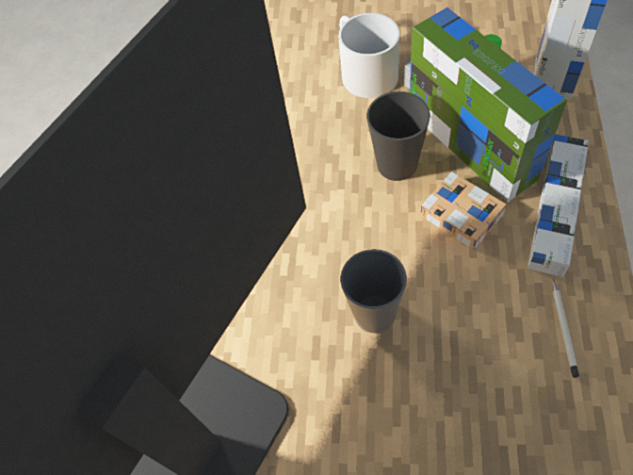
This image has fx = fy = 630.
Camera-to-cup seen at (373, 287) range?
That's 32.0 inches.
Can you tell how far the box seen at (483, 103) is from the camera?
That's 31.4 inches.
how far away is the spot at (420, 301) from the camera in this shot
32.4 inches, roughly.
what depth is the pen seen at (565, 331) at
It's 30.5 inches away.
